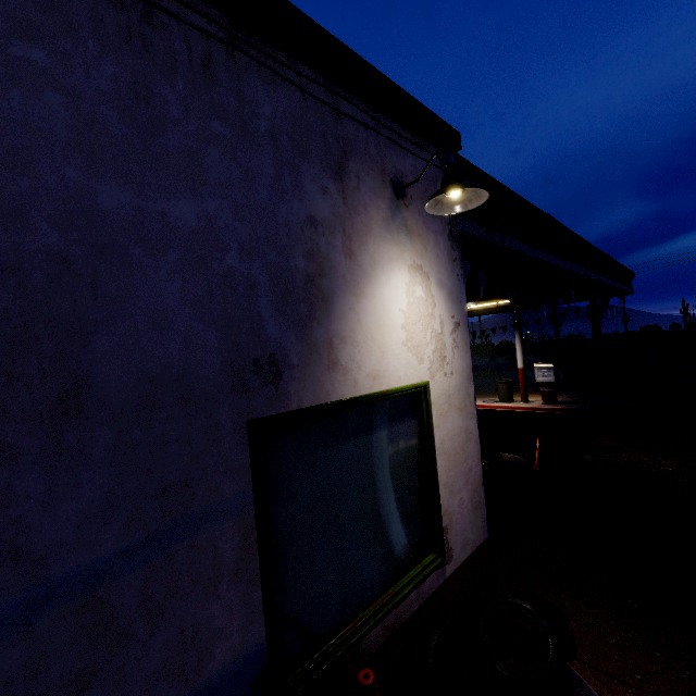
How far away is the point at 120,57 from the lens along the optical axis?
5.12 feet

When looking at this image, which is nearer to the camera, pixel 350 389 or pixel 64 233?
pixel 64 233

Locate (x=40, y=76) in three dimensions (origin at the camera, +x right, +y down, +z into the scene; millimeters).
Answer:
(-1201, -1061, 1360)

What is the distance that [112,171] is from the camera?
1508 mm

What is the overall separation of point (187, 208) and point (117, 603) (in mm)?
1759

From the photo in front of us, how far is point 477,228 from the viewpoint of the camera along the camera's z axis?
13.2 feet

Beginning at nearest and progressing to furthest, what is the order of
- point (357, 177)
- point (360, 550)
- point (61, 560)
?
1. point (61, 560)
2. point (360, 550)
3. point (357, 177)

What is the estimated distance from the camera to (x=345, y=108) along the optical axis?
258 cm

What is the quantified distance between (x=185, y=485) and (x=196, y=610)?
1.91 ft

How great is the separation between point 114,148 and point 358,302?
158 centimetres

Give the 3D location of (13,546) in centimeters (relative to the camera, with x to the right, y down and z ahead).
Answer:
(-117, 69, 122)

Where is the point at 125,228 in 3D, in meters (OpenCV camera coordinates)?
(-0.98, -0.52, 1.53)

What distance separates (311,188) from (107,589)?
233 cm

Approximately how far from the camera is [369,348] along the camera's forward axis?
8.45ft

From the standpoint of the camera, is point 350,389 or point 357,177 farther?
point 357,177

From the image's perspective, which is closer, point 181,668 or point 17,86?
point 17,86

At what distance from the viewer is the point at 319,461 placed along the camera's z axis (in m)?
2.25

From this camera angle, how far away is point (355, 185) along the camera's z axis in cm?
260

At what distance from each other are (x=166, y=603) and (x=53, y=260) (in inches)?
59.6

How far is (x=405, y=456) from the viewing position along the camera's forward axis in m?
2.87

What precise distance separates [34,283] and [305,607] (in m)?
2.17

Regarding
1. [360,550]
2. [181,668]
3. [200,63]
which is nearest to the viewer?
[181,668]

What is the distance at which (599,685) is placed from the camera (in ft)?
9.26
